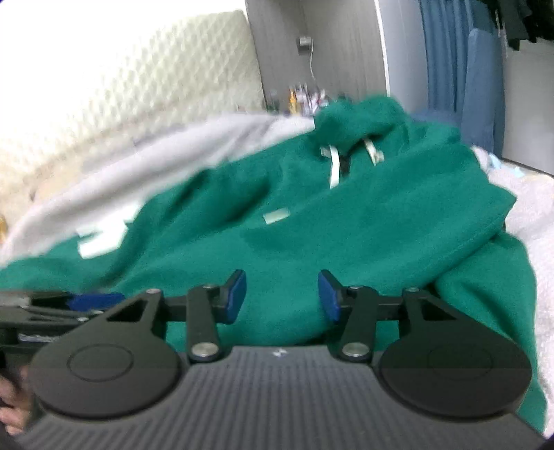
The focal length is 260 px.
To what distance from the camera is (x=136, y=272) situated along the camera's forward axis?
0.240m

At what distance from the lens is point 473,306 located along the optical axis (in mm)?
133

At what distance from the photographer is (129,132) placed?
777 mm

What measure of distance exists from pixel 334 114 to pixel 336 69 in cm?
102.2

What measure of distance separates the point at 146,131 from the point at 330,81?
3.332 feet

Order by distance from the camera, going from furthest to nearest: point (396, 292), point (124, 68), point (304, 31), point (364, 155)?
point (304, 31), point (124, 68), point (364, 155), point (396, 292)

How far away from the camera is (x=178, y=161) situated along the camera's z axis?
0.547 metres

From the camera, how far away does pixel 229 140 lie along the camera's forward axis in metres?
0.612

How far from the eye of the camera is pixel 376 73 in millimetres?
1084

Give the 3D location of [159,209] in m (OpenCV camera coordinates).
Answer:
(-0.161, -0.010, 0.313)

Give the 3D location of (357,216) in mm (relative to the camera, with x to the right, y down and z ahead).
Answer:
(75, 0, 242)

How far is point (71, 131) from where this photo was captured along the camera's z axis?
630 millimetres

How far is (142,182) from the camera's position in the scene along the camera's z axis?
509 millimetres

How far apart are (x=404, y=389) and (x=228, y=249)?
228mm

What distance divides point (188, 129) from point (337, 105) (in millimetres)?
400

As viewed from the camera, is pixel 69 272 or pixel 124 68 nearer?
pixel 69 272

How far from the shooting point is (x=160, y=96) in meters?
0.807

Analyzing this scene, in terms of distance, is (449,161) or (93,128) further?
(93,128)

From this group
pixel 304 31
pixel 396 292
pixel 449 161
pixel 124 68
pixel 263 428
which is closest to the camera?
pixel 263 428

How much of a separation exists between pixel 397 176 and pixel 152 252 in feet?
0.932

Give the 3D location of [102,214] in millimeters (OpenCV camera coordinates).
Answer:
(-385, -4, 456)

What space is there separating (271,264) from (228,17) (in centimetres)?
114.2

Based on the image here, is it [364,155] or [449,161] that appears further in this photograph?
[364,155]
